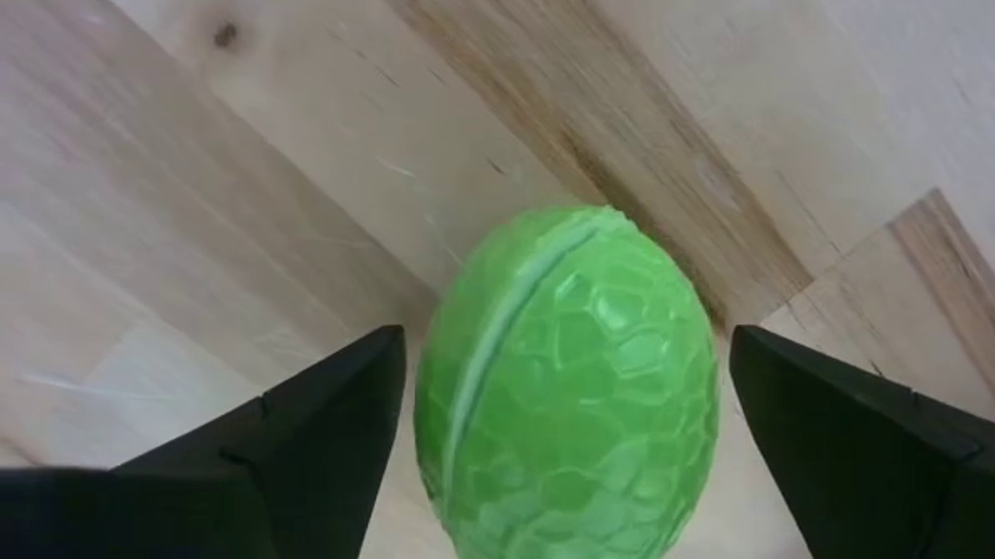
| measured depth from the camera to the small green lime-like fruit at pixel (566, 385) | 3 inches |
